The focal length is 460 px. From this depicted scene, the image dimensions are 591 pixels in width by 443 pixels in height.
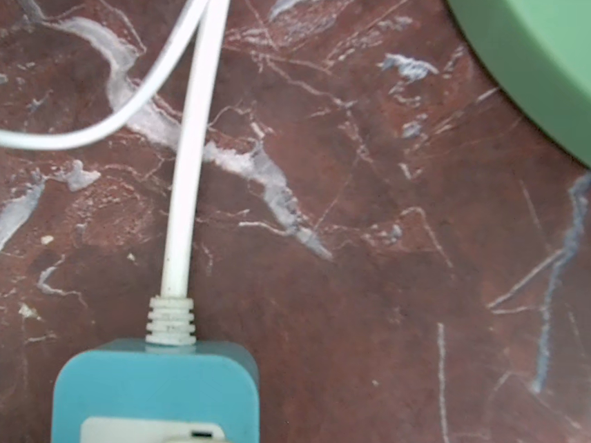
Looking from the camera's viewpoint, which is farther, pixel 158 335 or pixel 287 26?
pixel 287 26

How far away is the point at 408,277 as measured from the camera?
5.65 inches

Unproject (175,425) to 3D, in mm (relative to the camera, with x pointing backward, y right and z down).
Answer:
(-102, -28, 44)

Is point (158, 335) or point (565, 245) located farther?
point (565, 245)

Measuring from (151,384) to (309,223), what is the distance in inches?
2.55

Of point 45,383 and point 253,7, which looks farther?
point 253,7

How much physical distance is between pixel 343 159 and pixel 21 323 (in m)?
0.110

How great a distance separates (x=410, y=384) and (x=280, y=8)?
113mm

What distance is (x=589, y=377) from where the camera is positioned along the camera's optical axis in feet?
0.471

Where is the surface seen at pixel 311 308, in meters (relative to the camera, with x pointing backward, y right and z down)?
(-0.140, 0.003, 0.024)

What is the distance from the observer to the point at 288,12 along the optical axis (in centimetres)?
15.3

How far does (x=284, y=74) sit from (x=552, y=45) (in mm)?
68

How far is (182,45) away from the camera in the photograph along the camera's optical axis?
14.4cm

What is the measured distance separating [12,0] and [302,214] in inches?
4.78

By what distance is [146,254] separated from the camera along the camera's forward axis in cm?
13.7

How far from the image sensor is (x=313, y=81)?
0.151 metres

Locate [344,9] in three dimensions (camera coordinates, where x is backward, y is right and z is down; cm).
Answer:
(-15.5, 1.3, -6.2)

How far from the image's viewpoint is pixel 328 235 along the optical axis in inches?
5.65

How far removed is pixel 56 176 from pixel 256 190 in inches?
2.55

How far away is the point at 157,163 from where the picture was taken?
0.142 metres

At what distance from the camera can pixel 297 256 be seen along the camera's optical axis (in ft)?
0.465
